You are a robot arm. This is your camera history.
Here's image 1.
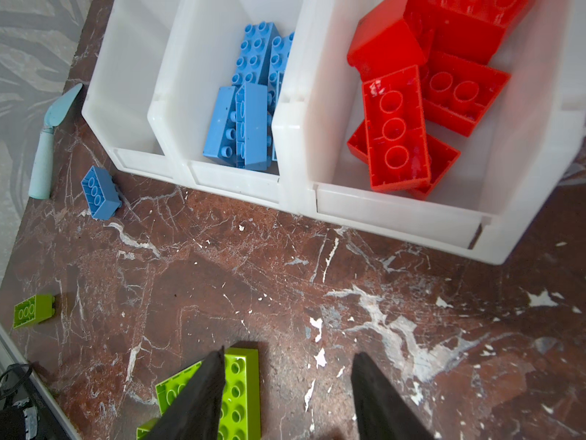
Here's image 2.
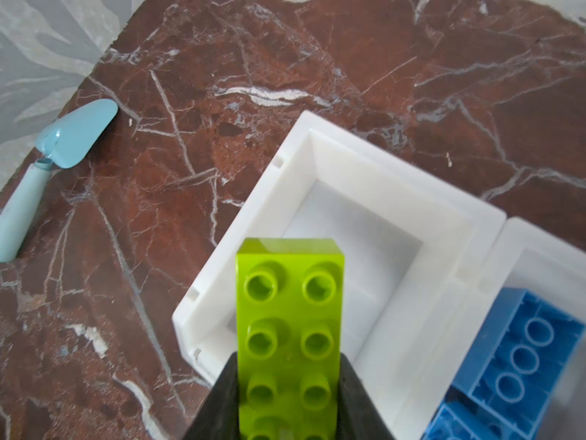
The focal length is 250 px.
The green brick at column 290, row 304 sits 71 mm from the camera.
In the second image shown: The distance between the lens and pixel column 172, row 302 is 225 mm.
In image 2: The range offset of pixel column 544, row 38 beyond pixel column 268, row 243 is 140 mm.
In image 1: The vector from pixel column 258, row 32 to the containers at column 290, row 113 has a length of 152 mm.
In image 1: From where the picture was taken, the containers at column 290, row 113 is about 142 mm away.
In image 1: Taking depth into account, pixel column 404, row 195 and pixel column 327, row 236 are 66 mm apart.
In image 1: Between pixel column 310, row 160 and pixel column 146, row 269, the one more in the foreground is pixel column 310, row 160.
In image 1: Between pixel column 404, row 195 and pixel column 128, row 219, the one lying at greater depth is pixel column 128, row 219.
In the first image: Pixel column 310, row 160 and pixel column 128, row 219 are 277 mm apart.
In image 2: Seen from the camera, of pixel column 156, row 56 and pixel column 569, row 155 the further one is pixel column 156, row 56.
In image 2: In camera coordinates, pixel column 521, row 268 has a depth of 127 mm.
